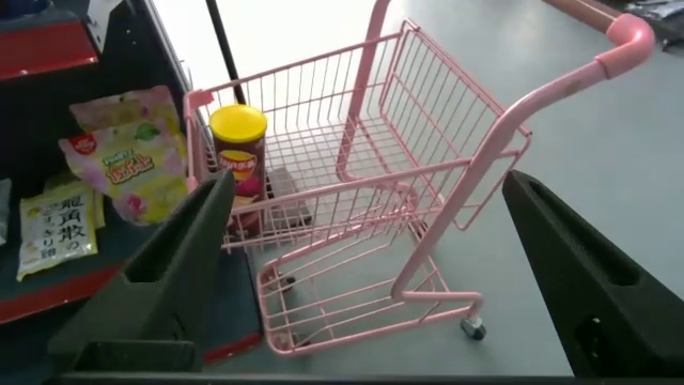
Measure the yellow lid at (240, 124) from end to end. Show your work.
Real size ≈ 6.6 cm
Endpoints: (210, 124), (266, 124)
Size in pixels = 266 - 210 = 56 px
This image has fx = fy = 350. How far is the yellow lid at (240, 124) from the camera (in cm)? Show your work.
Distance = focal length × real size / size in pixels = 350 × 6.6 / 56 = 41.2 cm
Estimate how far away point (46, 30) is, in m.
0.350
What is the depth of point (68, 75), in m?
0.653
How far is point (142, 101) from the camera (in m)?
0.668
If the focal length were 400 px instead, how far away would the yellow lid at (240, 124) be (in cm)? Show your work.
Distance = focal length × real size / size in pixels = 400 × 6.6 / 56 = 47.1 cm
